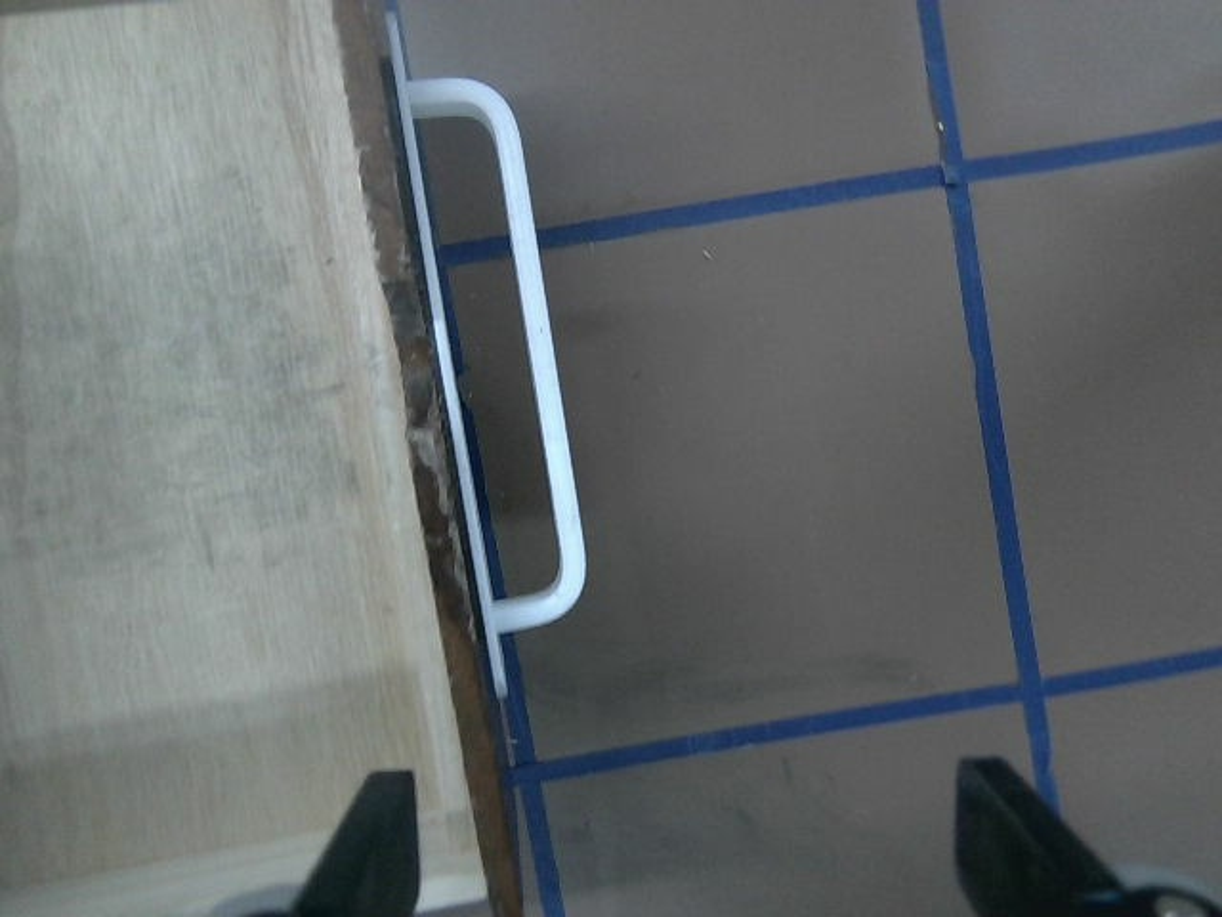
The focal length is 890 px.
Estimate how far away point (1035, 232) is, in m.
0.40
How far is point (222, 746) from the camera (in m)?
0.29
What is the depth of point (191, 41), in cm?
28.4
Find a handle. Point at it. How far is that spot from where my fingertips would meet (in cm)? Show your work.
Where the fingertips would meet: at (681, 781), depth ≈ 16.0 cm
Handle: at (422, 96), depth ≈ 25.9 cm
Ahead = object depth − fingertip depth = 25.9 − 16.0 = 9.9 cm
Right of the fingertips ≈ -6.8 cm
Down from the fingertips ≈ -16.5 cm
Straight-line distance = √(ahead² + right² + down²) = √(9.9² + (-6.8)² + (-16.5)²) = 20.4 cm
